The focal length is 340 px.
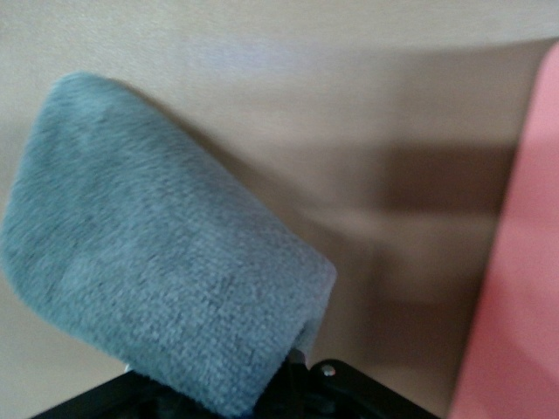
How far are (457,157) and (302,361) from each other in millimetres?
105

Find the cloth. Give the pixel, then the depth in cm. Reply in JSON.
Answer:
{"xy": [166, 271], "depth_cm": 11.2}

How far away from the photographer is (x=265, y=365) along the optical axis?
0.336 feet

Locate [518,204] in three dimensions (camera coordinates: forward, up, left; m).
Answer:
(0.137, 0.003, -0.097)

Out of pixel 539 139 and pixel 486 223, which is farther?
pixel 486 223

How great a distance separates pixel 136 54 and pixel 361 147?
104 millimetres

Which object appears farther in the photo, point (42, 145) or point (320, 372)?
point (42, 145)

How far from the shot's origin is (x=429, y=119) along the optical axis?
0.140 metres

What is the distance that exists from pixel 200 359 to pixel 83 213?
71 mm

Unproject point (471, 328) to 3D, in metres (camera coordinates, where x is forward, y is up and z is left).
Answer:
(0.167, -0.059, -0.094)

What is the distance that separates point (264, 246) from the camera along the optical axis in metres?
0.119

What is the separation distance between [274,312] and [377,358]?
9.7cm

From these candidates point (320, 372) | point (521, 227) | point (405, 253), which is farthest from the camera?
point (405, 253)

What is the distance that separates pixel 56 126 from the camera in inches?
5.51

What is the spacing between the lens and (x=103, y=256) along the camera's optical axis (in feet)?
0.386

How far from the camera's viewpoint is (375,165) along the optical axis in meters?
0.148

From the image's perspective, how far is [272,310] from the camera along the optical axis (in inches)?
4.30

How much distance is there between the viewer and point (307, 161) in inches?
5.90
